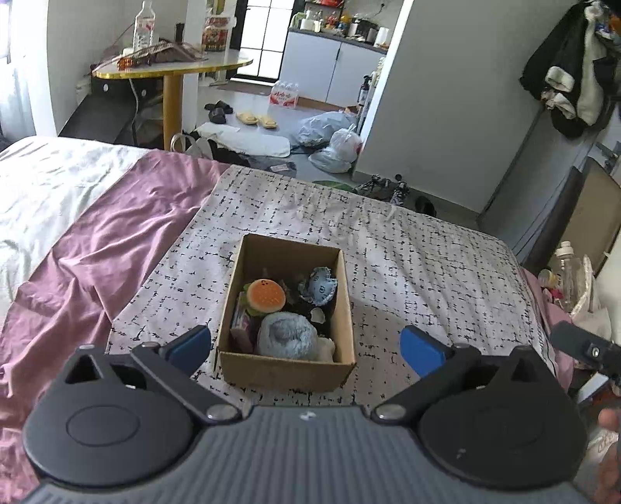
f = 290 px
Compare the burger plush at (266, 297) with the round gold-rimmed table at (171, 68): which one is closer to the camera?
The burger plush
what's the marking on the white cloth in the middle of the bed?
It has small dark marks scattered all over it.
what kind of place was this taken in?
It's a lived-in home, with a bed up front and a kitchen area behind.
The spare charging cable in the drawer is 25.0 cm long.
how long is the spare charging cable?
The spare charging cable is 25.0 cm long.
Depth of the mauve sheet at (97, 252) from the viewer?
17.1 in
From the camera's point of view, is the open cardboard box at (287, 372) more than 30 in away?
Nope
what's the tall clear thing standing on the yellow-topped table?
It's a bottle.
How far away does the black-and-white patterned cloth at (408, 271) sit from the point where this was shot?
22.5 in
